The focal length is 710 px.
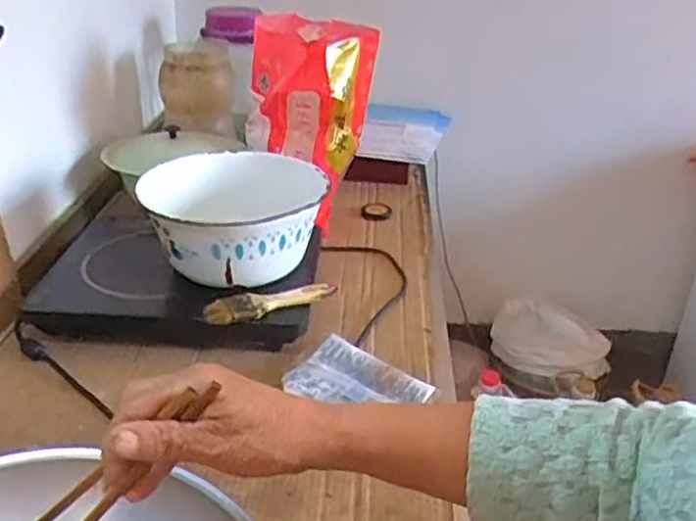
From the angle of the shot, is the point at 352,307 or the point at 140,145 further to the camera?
the point at 140,145

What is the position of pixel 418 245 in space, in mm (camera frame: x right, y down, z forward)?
(120, -26, 1212)

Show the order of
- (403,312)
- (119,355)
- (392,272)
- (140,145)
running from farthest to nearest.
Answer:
(140,145) > (392,272) > (403,312) > (119,355)

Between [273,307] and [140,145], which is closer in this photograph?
[273,307]

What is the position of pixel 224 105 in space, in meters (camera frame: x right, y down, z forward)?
(-0.263, -0.332, 1.509)

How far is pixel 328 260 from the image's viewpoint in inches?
44.02

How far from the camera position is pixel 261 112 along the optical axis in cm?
124.7

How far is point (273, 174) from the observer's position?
1.049m

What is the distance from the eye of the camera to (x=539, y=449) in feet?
1.251

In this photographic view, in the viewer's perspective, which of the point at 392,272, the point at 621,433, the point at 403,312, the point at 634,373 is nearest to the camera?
the point at 621,433

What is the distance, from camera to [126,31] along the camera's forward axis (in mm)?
1557

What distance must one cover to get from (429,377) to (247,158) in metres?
0.424

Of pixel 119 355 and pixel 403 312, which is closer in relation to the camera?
pixel 119 355

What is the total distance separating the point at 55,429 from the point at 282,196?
468 millimetres

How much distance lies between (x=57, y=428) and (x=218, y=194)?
0.440 meters

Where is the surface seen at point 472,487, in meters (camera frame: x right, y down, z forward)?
(0.070, 0.127, 0.394)

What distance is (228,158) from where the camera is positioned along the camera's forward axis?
1.043m

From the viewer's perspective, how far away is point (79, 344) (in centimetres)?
88.5

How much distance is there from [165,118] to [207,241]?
0.797m

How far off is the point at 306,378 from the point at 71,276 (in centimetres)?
44.1

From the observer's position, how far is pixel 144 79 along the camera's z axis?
1644 mm

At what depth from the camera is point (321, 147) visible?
1.284m

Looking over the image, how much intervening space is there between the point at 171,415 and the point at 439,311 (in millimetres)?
686
